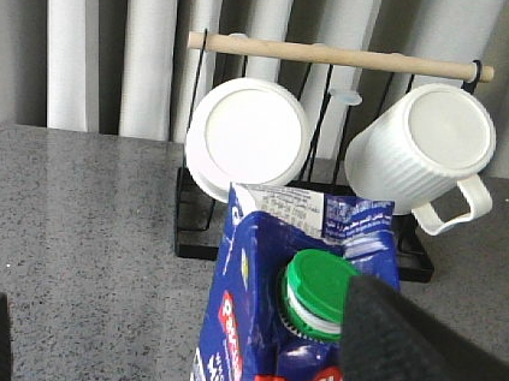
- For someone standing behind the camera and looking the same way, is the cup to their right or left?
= right
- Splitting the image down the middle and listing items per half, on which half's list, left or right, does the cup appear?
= right
